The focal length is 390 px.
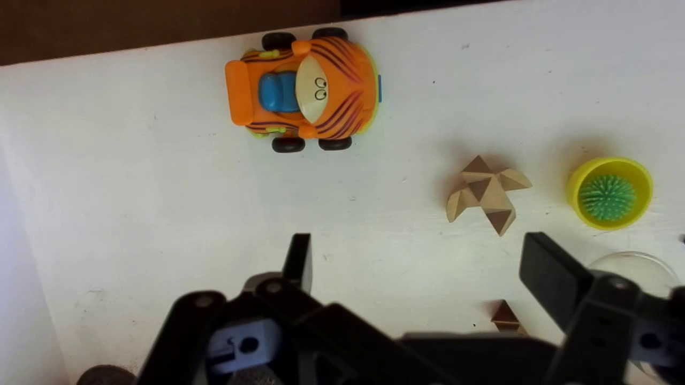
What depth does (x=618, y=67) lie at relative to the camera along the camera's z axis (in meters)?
0.32

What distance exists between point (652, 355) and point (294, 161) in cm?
31.3

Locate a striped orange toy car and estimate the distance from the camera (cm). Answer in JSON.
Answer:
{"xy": [305, 90], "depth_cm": 31.2}

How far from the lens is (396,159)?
36.6cm

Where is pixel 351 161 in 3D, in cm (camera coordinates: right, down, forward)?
(0.6, -3.2, 37.2)

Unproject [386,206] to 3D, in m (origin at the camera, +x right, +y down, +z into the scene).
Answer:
(0.040, 0.011, 0.378)

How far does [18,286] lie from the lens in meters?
0.45

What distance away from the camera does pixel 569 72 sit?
12.90 inches

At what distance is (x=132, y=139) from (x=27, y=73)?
5.07 inches

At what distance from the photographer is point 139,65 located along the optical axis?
0.38 metres

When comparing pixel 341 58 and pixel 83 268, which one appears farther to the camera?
pixel 83 268

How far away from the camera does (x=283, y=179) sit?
38.7 centimetres

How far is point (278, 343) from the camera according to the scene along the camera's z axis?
0.328 feet

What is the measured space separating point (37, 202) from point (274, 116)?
1.011 ft

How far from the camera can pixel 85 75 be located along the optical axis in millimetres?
394

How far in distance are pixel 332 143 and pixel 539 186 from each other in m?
0.19

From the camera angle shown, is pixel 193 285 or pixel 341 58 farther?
pixel 193 285
